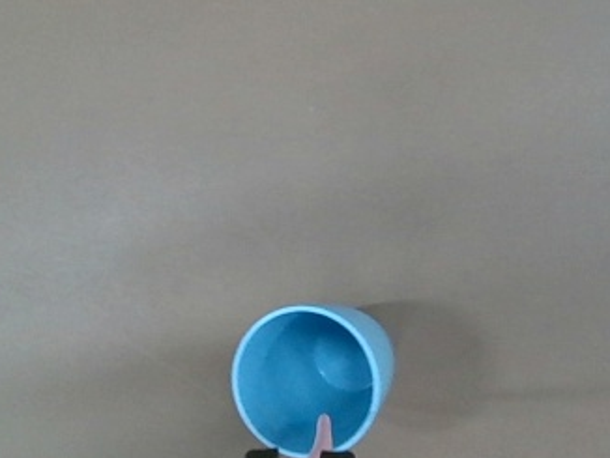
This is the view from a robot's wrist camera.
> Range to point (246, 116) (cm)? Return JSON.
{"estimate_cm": 48.4}
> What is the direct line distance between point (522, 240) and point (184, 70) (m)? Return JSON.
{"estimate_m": 0.251}
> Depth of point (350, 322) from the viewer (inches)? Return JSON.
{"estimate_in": 15.1}
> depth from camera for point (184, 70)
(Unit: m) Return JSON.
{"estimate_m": 0.496}
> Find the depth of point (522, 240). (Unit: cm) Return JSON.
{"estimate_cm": 43.4}
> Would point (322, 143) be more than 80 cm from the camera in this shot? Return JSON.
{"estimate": false}
